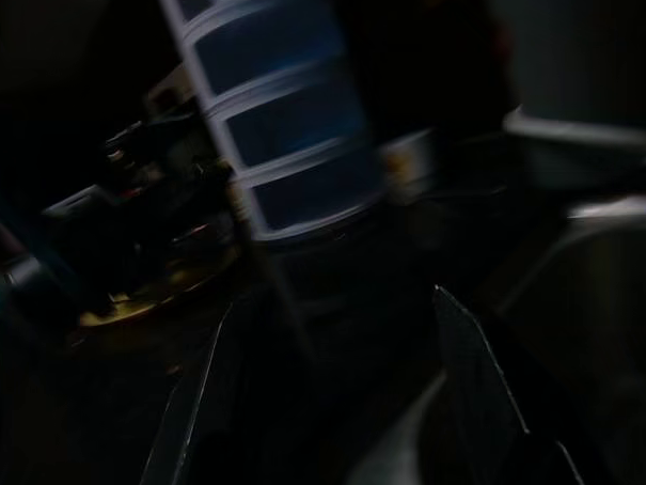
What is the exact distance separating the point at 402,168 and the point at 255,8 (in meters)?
0.284

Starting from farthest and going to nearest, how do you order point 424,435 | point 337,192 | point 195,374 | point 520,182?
point 337,192
point 520,182
point 424,435
point 195,374

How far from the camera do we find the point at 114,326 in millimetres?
478

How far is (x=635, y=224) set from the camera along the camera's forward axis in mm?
383

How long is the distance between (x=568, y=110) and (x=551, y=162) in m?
0.056

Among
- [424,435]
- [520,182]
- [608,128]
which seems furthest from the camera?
[520,182]

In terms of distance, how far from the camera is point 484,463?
3.09 inches

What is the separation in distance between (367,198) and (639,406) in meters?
0.381

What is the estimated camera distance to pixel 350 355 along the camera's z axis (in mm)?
284

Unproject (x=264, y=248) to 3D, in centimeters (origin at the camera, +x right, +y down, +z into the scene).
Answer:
(-8.7, 0.8, 63.5)

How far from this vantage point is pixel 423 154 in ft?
1.979

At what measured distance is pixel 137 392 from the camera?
327mm

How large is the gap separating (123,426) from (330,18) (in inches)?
23.22

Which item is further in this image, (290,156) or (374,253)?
(290,156)

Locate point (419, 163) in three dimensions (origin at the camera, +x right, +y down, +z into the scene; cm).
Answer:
(13.4, -11.1, 60.5)

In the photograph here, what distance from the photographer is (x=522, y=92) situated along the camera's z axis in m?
0.429

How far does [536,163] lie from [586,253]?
11.2cm

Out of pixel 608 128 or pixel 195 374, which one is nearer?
pixel 195 374

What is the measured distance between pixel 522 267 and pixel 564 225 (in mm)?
84

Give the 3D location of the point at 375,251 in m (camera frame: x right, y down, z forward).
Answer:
(0.055, 0.009, 0.456)

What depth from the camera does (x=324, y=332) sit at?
325 mm

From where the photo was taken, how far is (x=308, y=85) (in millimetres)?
559

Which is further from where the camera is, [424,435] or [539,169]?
[539,169]
